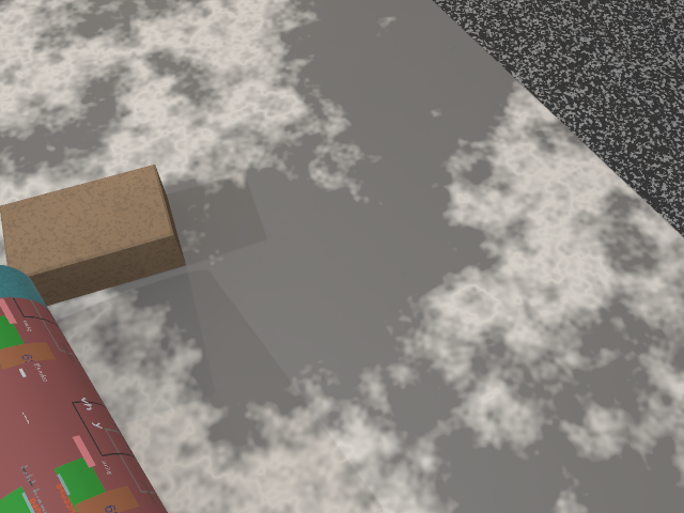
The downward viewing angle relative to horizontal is 60°.
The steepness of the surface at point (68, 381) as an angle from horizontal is 59°.
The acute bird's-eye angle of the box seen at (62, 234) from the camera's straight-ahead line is 71°.
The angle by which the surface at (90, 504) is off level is 33°.
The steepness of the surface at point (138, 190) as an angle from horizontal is 0°.
